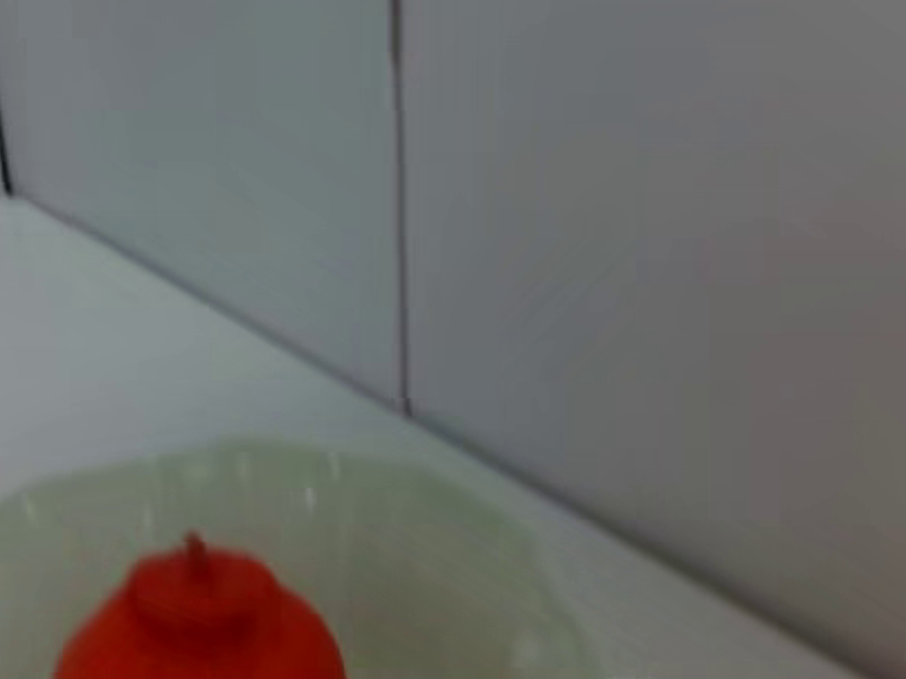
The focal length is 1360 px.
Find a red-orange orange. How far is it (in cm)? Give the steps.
Location: (203, 671)
Edge pixels: (66, 645), (336, 645)
Span in the image = 336 - 66 = 270 px
True span: about 7.8 cm
Distance = focal length * true span / span in the image = 1360 * 7.8 / 270 = 39.3 cm
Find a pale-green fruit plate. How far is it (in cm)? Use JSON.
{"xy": [417, 567], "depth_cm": 44.9}
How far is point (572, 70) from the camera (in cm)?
47.1
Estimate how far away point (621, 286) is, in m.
0.483
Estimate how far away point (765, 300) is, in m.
0.435
